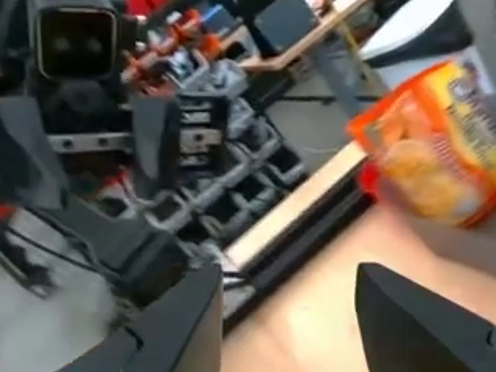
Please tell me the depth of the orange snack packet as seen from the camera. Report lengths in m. approx. 0.441 metres
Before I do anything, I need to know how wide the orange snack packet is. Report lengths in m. approx. 0.104 metres
